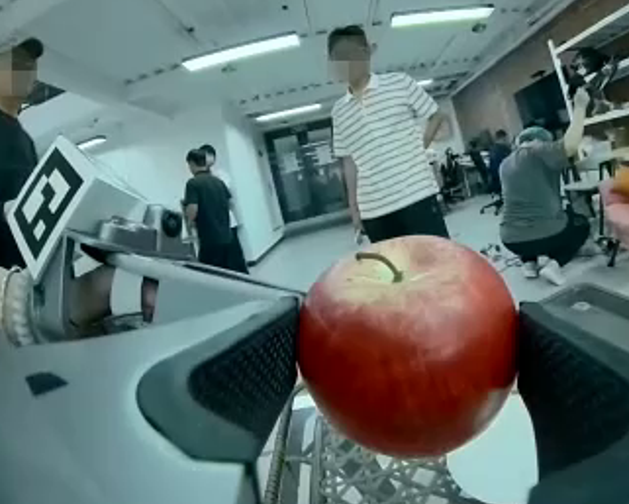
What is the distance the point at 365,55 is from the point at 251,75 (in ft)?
11.700

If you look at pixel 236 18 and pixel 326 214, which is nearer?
pixel 236 18

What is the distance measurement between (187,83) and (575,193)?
511.4cm

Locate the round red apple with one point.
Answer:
(406, 342)

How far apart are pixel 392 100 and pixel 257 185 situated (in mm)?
4739

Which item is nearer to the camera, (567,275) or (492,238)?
(567,275)

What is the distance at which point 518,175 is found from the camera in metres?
1.512

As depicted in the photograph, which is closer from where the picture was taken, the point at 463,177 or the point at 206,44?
the point at 206,44

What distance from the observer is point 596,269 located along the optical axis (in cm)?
148.4

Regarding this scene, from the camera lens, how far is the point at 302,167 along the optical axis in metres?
5.638

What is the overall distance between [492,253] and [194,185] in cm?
276.0

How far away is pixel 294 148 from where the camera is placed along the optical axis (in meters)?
5.546

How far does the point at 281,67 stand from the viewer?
3908 mm

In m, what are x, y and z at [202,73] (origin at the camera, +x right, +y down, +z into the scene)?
(-1.675, -2.304, 3.626)

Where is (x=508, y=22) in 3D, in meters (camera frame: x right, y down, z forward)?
(2.792, -3.334, 2.838)

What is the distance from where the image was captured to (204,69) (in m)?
3.517

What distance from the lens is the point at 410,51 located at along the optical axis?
382.8 cm

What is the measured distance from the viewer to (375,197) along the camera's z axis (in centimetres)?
129.6
